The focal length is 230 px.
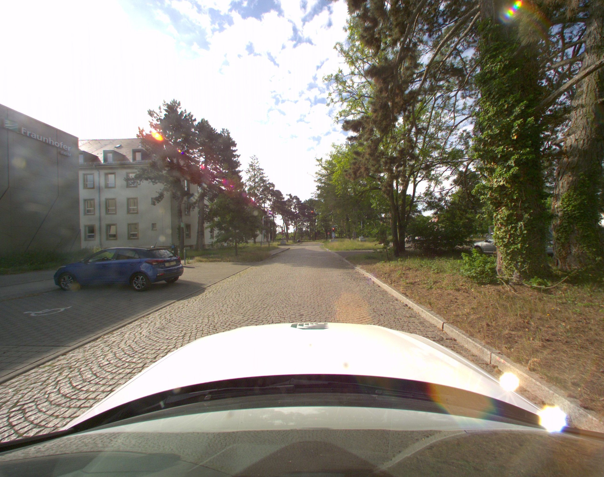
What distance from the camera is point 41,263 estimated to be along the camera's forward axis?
12.9 metres

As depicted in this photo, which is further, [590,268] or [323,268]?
[323,268]

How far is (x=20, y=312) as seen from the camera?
17.7 ft

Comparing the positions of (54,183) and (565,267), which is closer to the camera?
(565,267)

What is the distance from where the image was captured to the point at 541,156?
16.0 ft

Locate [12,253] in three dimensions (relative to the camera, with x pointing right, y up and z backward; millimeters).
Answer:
(-15723, -865, -12098)

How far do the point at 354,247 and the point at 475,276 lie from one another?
21818 mm

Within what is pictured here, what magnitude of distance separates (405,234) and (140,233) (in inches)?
1289

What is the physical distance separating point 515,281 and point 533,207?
5.13 feet

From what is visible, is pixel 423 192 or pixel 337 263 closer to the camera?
pixel 337 263

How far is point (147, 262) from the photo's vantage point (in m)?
7.53

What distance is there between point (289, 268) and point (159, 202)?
2720 centimetres

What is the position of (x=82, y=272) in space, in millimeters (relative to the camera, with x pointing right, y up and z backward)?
(-7602, -1171, -7682)

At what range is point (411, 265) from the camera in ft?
28.3

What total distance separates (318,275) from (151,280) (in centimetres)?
589

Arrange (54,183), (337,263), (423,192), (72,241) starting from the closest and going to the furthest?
1. (337,263)
2. (423,192)
3. (54,183)
4. (72,241)

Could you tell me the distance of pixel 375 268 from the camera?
961 cm

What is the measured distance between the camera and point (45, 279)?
9798mm

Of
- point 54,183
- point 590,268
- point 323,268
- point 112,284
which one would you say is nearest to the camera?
point 590,268

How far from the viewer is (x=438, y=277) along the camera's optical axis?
6276 mm

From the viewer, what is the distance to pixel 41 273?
37.6 feet

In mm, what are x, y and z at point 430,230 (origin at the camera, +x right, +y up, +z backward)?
(7008, 362, -12747)

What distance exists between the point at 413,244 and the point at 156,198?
29375 millimetres
